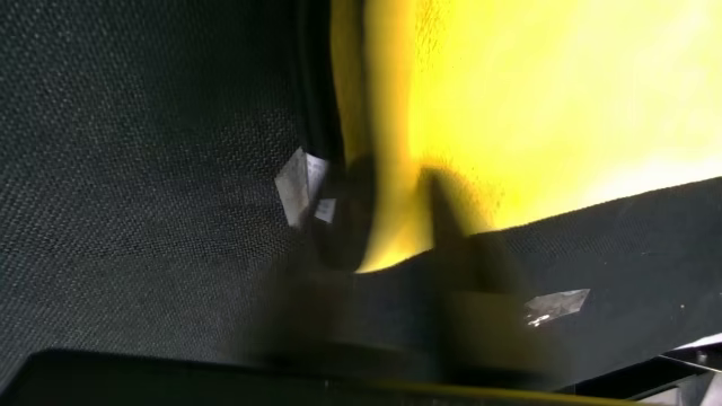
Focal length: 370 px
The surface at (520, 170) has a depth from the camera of 5.9 in.
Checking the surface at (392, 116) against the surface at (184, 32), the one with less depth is the surface at (184, 32).
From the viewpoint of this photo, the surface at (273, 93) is 4.4 in away.
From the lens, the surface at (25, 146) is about 3.9 in away.
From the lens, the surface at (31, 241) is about 4.5 in away.
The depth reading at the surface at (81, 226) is 4.6 in.
